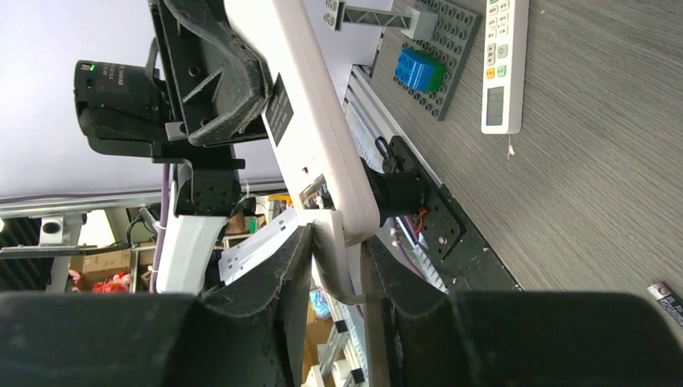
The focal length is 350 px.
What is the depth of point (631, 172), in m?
0.256
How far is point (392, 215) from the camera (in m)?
0.473
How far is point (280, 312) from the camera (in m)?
0.075
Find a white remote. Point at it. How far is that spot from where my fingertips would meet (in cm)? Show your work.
Where the fingertips would meet: pixel (336, 234), depth: about 14.9 cm
White remote: pixel (494, 124), depth: about 34.8 cm
Ahead = object depth - fingertip depth = 34.8 - 14.9 = 19.9 cm
Right of the fingertips: about 15.4 cm
Down from the fingertips: about -8.7 cm
Distance = sqrt(ahead^2 + right^2 + down^2) = sqrt(19.9^2 + 15.4^2 + (-8.7)^2) = 26.6 cm
